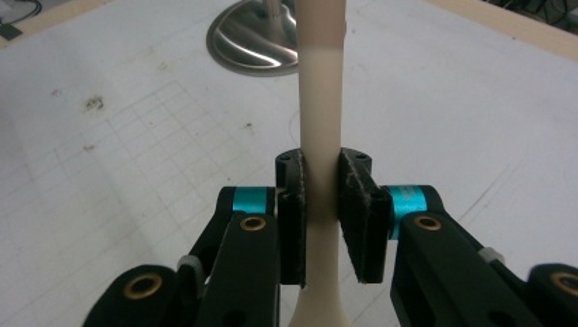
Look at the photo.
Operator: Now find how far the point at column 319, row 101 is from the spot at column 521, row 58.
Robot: 27.2 cm
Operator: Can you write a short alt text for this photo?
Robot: A black two-fingered gripper holds a pale, upright rod-like object above a white work surface.
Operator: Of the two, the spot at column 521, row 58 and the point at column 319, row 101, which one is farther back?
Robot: the spot at column 521, row 58
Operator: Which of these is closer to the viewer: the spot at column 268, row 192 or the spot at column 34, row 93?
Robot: the spot at column 268, row 192
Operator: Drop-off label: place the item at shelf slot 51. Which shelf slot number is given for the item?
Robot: The item should go in shelf slot 51.
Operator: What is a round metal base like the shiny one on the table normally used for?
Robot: It is normally used to keep a stand or holder steady so that it doesn't tip over.
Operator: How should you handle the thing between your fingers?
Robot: Keep a steady, moderate grip on the pale shaft so it doesn't slip or twist, and move it slowly.
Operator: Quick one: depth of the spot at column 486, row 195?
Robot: 19.4 cm
